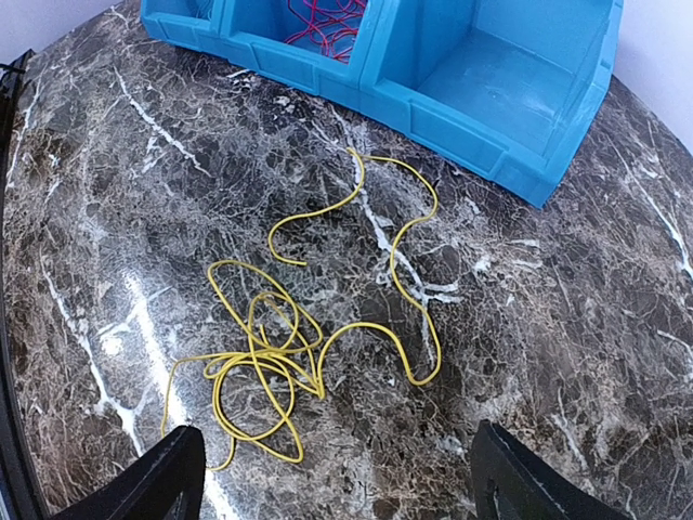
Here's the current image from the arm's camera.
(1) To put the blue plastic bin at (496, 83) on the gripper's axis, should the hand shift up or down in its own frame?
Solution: Up.
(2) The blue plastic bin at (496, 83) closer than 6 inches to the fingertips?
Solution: Nope.
